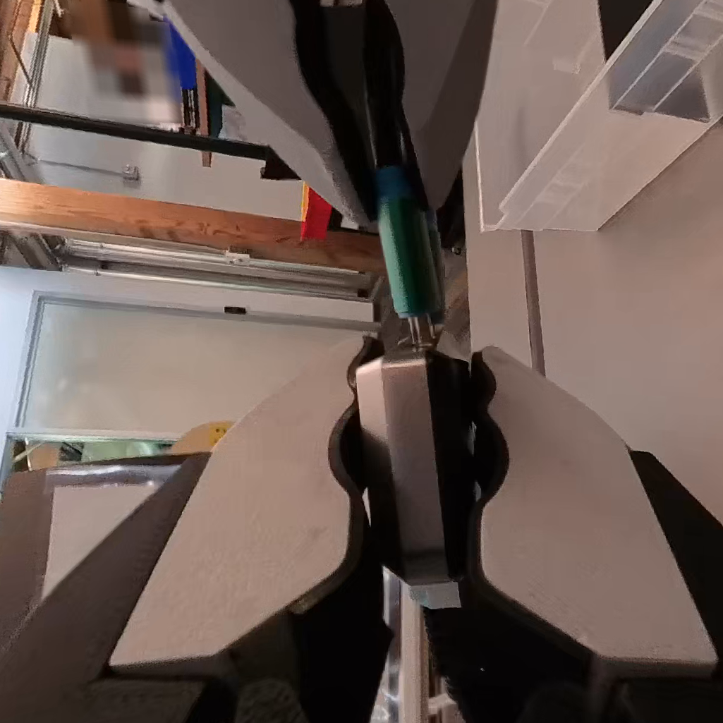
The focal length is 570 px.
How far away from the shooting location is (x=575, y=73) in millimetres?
519

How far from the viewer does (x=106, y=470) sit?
0.52 meters

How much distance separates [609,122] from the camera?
1.110 ft

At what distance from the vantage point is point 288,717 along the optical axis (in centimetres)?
5.7

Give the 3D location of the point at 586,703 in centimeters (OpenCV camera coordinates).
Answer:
(2.4, 3.6, 5.5)

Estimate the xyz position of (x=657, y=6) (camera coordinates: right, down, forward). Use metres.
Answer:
(0.146, -0.169, 0.264)

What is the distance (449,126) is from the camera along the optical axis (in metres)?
0.12

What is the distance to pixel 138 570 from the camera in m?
0.08

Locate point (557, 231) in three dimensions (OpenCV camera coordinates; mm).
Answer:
(196, -123, 532)

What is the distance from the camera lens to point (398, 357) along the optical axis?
0.10 m

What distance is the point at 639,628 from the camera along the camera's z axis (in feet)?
0.20

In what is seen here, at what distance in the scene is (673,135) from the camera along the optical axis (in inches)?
13.91
